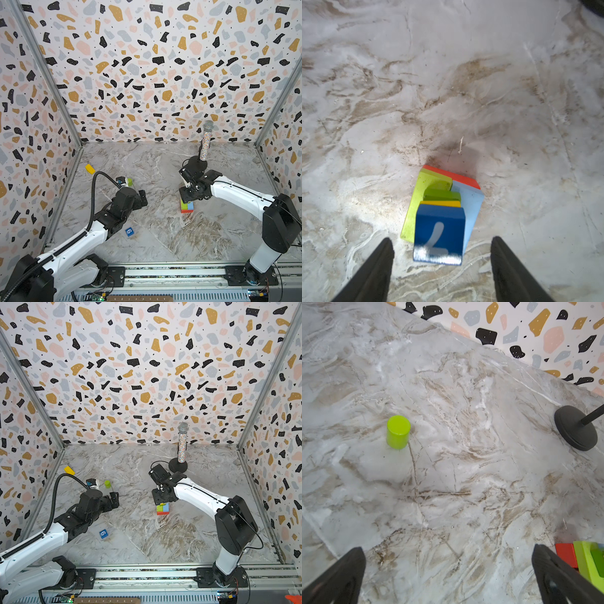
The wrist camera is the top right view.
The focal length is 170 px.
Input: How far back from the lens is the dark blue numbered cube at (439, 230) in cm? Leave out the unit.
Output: 9.9
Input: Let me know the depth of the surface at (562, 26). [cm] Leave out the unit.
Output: 18.1
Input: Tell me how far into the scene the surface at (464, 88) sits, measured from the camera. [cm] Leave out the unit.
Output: 18.2
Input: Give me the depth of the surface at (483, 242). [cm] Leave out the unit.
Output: 19.8
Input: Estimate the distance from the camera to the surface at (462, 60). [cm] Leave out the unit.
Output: 18.0
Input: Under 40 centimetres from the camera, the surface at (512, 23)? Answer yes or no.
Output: yes
